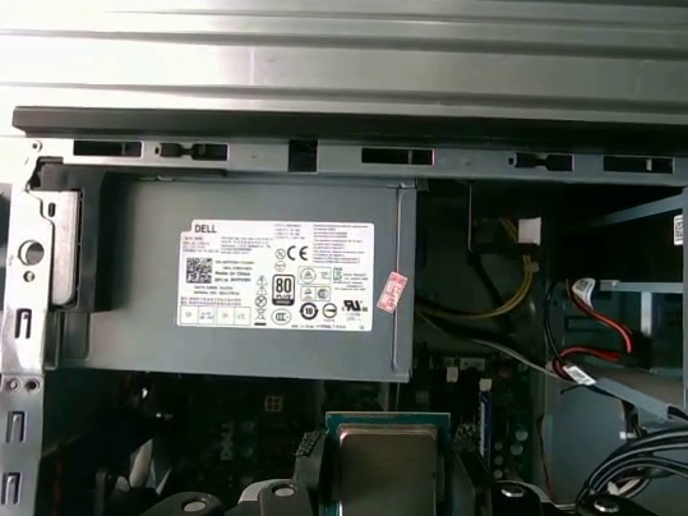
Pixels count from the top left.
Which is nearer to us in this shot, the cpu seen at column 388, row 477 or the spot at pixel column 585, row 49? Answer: cpu seen at column 388, row 477
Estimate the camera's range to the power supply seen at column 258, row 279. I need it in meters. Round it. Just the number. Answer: 0.20
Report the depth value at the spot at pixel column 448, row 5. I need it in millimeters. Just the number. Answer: 362
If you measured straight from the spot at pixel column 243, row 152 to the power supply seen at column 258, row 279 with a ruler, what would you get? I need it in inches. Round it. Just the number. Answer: 2
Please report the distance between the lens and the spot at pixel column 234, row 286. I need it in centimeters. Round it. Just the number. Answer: 20
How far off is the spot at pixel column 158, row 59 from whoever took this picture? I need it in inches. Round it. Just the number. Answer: 15
